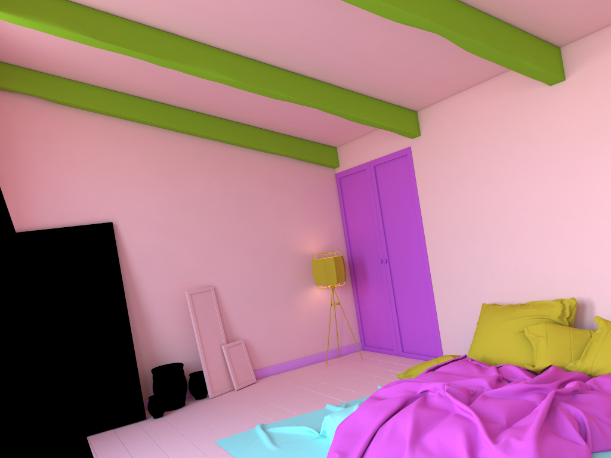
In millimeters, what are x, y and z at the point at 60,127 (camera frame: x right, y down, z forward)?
(-2761, -1209, 5966)

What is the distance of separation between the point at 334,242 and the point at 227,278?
66.4 inches

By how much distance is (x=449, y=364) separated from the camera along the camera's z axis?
452cm

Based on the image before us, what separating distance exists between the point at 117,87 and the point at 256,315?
3.24 metres

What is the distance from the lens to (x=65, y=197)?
19.4ft

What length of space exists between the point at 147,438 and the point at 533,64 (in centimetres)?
479

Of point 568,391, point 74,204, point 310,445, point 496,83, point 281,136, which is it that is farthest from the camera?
point 281,136

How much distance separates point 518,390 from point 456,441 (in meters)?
0.75

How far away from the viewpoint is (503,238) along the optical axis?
17.1 feet

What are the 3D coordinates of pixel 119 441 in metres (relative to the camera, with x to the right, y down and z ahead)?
(-1.79, 1.99, 5.11)

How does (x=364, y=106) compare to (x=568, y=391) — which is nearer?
(x=568, y=391)

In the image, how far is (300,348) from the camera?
7149mm

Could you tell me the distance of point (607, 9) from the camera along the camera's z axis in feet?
12.8

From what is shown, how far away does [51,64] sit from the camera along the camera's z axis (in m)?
5.58

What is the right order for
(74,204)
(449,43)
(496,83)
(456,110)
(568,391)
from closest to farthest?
(568,391), (449,43), (496,83), (456,110), (74,204)

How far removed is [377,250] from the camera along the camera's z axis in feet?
23.1

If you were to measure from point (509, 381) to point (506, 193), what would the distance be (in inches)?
75.7

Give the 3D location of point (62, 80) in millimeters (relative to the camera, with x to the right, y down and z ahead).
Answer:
(-2702, -1727, 5895)

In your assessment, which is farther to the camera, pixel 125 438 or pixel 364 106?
pixel 364 106

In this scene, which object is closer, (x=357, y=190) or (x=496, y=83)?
(x=496, y=83)

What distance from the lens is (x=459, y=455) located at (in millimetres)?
2968

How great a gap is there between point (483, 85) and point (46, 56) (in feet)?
14.5

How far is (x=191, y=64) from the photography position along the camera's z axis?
4.81 metres
